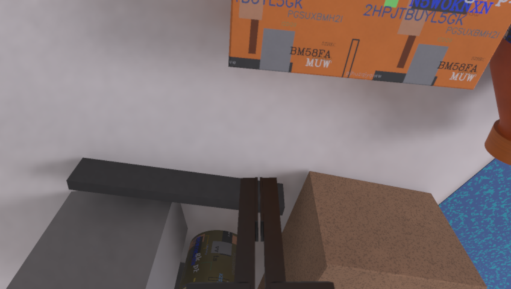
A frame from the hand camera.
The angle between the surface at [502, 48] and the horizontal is 77°.
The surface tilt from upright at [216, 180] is 0°.
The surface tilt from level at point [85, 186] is 0°.
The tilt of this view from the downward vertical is 37°.
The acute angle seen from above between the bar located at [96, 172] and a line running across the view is 9°.
